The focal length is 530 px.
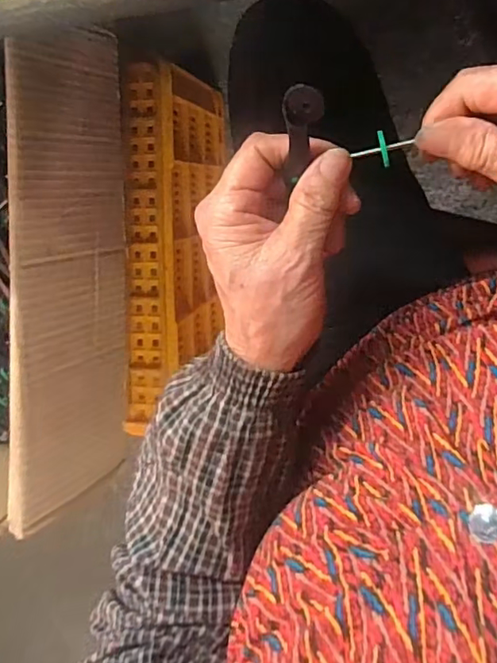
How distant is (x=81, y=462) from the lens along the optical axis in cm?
54.5

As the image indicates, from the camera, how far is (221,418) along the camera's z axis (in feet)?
0.916

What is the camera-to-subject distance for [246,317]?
252mm

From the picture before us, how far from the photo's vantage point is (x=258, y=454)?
11.35 inches

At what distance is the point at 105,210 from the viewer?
497 mm

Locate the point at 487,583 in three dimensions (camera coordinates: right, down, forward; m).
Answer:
(0.085, 0.081, 0.206)

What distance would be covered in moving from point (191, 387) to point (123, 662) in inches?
5.63

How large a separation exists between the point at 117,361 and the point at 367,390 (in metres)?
0.308

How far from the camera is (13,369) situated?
46.2 centimetres

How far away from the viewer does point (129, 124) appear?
626 mm

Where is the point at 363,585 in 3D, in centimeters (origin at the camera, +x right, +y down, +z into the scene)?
(4.7, 9.1, 23.4)

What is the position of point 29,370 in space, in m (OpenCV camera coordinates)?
(-0.175, 0.019, 0.471)

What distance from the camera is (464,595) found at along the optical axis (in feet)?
0.683

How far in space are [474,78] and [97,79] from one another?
36.6 centimetres

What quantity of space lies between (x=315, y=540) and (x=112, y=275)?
342 millimetres

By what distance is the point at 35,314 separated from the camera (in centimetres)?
46.1
